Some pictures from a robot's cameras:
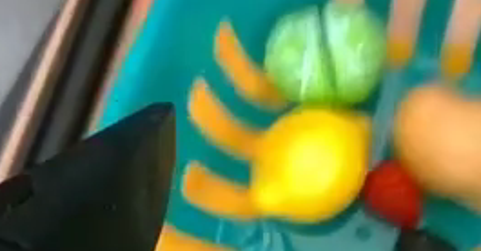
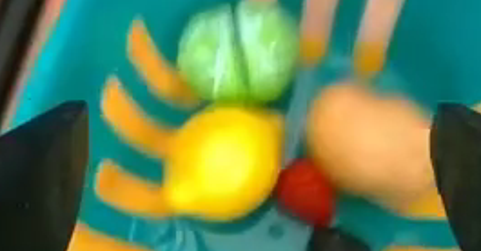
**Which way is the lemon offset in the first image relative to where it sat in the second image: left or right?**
Right.

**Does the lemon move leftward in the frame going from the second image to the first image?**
No.

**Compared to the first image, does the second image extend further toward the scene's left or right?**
Right.

